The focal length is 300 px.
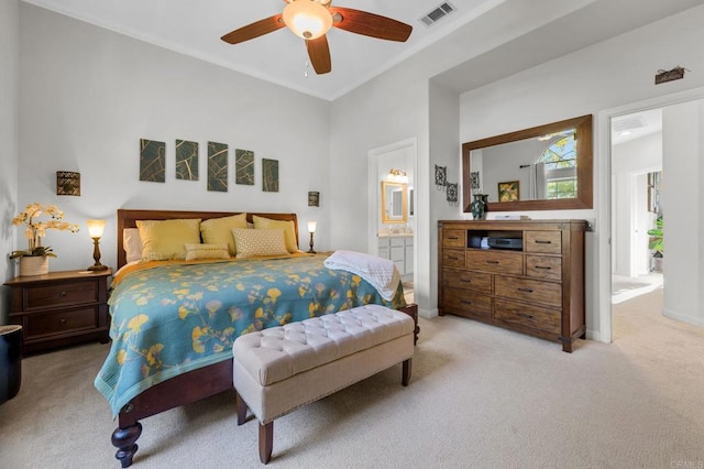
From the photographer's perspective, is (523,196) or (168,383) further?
(523,196)

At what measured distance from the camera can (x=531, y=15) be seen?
8.65 feet

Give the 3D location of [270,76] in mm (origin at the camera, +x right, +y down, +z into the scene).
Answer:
(-1197, -2306, 4344)

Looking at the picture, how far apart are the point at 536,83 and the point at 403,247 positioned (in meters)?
3.24

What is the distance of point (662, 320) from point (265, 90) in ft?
19.0

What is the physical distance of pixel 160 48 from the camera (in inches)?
140

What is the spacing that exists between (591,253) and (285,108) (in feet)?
14.2

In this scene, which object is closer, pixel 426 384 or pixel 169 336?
pixel 169 336

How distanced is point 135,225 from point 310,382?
300 centimetres

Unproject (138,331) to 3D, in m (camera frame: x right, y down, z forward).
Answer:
(-1.04, 0.47, 1.44)

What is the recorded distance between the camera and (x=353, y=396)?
1953 mm

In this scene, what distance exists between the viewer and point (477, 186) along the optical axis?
382 centimetres

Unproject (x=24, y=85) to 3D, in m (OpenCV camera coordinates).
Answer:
(-3.15, -1.44, 2.87)

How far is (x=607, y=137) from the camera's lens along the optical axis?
2789mm

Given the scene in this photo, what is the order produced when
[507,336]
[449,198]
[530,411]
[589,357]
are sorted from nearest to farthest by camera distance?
[530,411]
[589,357]
[507,336]
[449,198]

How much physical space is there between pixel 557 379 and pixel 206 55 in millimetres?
5021

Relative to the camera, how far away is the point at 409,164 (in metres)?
6.29

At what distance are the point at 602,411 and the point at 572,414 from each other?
7.9 inches

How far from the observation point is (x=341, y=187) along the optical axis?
16.2ft

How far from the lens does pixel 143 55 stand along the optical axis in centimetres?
345

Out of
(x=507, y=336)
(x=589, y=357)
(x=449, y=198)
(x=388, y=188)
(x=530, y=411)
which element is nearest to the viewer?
(x=530, y=411)

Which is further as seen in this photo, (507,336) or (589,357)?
(507,336)

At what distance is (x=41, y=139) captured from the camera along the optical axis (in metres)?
2.93
